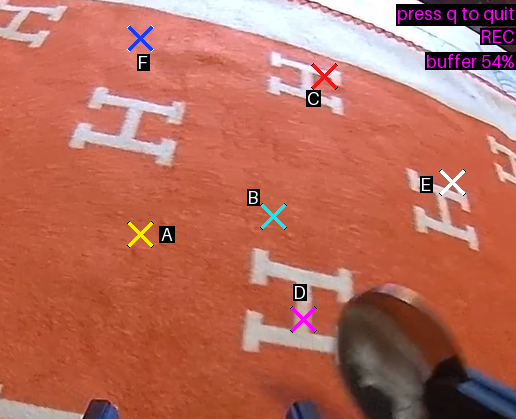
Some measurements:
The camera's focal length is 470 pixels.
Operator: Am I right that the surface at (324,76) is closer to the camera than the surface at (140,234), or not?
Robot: no
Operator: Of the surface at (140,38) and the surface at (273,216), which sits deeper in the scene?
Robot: The surface at (140,38) sits farther back.
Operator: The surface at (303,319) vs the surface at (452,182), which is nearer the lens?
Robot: The surface at (303,319) is closer.
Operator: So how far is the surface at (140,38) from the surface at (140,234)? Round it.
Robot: ~13 centimetres
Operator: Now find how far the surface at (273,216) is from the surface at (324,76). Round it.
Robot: Approximately 12 centimetres.
